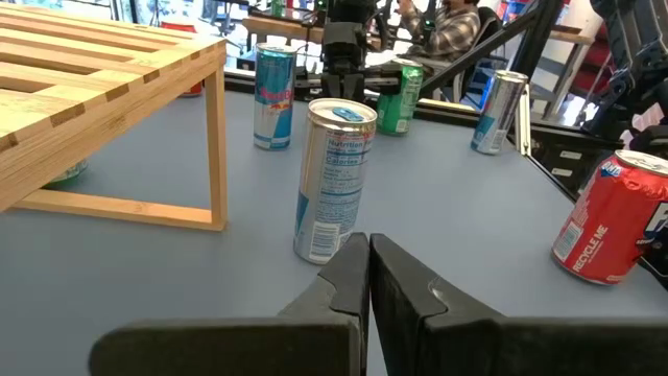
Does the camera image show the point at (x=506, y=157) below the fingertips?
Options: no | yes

no

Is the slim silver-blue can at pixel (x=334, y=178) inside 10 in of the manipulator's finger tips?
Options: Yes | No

Yes

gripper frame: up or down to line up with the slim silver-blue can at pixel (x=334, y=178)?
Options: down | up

down

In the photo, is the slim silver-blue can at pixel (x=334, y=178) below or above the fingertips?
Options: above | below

above

